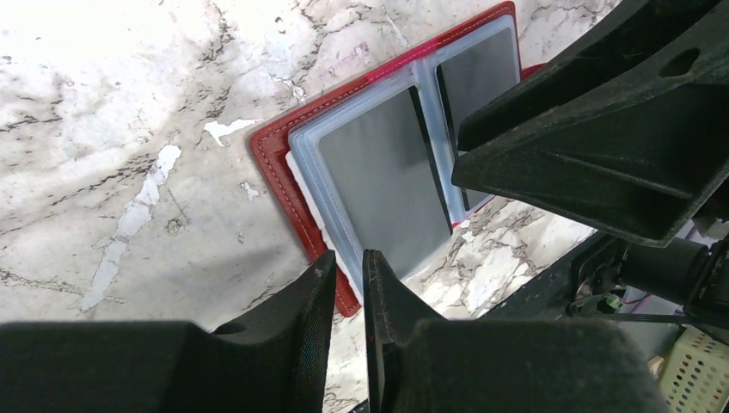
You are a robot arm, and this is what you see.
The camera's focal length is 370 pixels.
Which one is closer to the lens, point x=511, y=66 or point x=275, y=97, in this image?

point x=275, y=97

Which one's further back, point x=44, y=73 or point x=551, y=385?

point x=44, y=73

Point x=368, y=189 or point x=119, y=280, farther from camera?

point x=368, y=189

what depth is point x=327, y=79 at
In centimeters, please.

approximately 15.3 cm

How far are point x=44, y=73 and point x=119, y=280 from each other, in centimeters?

approximately 6.8 cm

